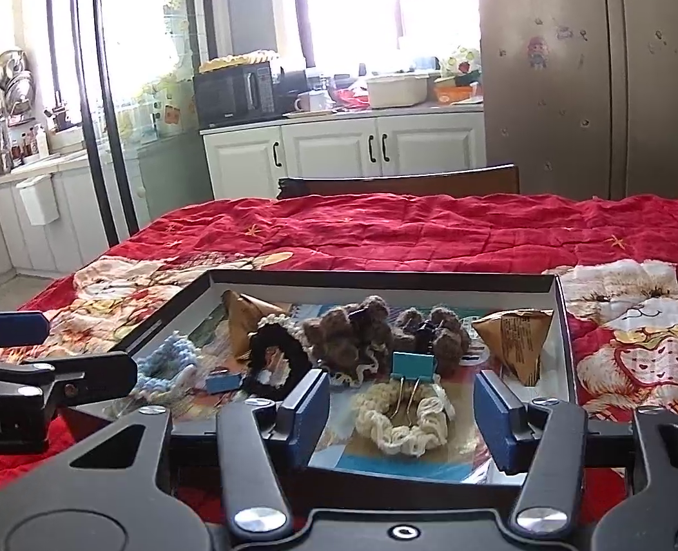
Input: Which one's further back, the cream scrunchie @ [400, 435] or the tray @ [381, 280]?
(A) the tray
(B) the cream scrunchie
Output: A
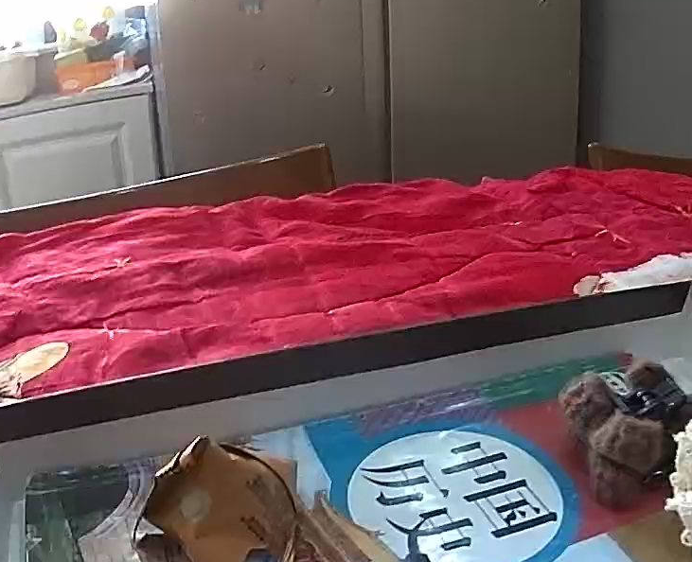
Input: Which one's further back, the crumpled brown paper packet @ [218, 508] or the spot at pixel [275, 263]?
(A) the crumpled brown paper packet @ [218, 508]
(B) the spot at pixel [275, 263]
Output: B
